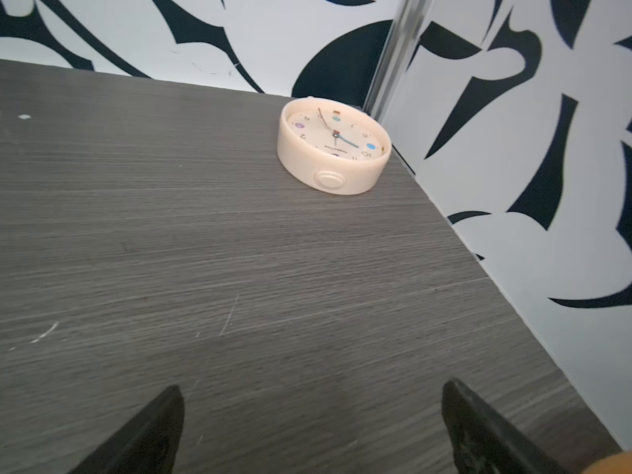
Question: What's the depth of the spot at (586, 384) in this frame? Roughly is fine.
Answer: ~23 centimeters

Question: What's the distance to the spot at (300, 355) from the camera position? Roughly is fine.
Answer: ~16 centimeters

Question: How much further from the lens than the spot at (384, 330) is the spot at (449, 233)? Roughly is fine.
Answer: ~10 centimeters

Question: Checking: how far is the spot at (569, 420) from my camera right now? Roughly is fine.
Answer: ~18 centimeters

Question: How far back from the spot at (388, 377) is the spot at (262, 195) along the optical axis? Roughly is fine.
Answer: ~8 centimeters

